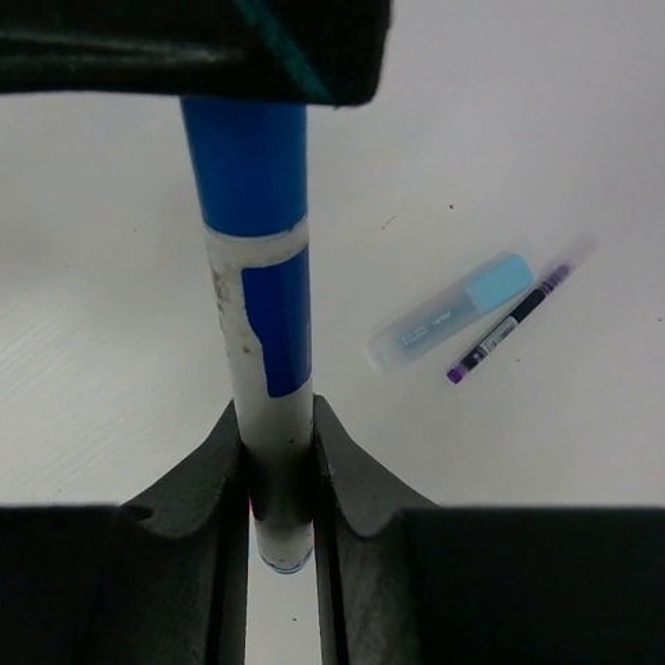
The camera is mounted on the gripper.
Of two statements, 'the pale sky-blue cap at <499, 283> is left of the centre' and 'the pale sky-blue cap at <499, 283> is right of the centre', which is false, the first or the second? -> The first.
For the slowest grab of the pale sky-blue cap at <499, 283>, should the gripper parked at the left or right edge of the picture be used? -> Left.
